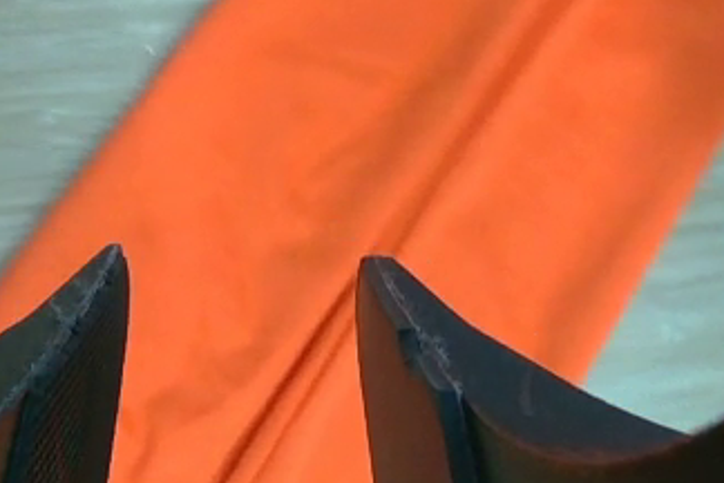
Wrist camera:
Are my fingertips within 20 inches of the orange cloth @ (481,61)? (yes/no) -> yes
